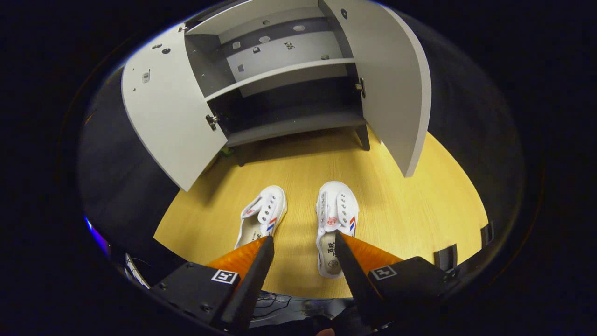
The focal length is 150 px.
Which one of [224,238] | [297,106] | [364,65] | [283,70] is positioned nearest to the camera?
[364,65]

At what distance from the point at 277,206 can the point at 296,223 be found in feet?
0.220

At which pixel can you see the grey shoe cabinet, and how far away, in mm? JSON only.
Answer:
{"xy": [284, 70], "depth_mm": 294}

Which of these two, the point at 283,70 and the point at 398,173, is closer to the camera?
the point at 283,70

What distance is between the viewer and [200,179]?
58.3cm

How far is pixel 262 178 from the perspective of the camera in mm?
487

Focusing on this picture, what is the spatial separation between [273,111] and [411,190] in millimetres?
639

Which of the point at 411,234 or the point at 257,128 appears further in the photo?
the point at 257,128

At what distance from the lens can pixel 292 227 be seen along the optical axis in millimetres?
330

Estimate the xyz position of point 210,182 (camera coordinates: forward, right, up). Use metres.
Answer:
(0.547, -0.375, -0.050)

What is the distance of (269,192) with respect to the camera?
35.4 cm

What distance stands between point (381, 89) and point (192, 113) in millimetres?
466

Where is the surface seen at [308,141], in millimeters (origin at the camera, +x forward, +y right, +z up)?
(598, 35, 141)

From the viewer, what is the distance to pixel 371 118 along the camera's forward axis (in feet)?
1.042

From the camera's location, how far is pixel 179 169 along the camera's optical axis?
277mm

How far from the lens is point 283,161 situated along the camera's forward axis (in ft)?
1.742

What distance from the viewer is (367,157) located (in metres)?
0.446

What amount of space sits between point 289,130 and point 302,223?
296mm
